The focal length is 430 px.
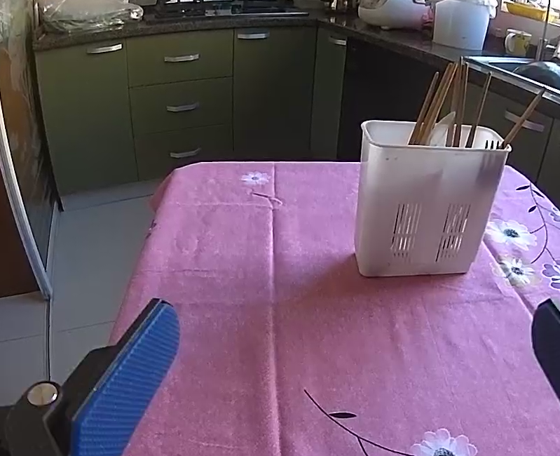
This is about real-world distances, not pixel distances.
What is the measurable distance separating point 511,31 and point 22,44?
1.873m

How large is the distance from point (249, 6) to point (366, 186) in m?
1.805

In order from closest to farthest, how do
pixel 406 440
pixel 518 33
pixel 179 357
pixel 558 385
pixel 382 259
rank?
pixel 558 385, pixel 406 440, pixel 179 357, pixel 382 259, pixel 518 33

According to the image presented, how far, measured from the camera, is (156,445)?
29.5 centimetres

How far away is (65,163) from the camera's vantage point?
1.768 m

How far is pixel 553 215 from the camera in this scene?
0.555 m

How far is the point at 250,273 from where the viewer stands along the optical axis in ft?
1.539

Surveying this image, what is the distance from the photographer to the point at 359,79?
5.302 ft

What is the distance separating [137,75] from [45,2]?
0.553 meters

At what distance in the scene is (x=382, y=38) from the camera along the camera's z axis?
4.566 feet

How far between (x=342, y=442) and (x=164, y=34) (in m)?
1.712

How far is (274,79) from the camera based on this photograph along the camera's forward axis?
75.50 inches

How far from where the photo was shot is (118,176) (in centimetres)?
190.4

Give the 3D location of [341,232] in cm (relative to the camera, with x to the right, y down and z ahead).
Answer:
(7.7, 0.6, 53.5)

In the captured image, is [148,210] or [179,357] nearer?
[179,357]

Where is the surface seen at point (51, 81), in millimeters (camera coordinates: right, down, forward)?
(-975, -565, 1542)

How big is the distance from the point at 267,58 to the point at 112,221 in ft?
3.295

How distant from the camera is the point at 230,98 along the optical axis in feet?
6.221

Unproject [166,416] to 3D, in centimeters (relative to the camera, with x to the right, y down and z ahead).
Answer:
(-9.6, 15.2, 31.8)

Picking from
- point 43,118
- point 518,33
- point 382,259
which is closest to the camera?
point 382,259

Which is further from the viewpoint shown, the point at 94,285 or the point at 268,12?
the point at 268,12

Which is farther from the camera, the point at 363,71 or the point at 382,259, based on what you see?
the point at 363,71

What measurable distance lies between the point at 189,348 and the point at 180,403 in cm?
6.2
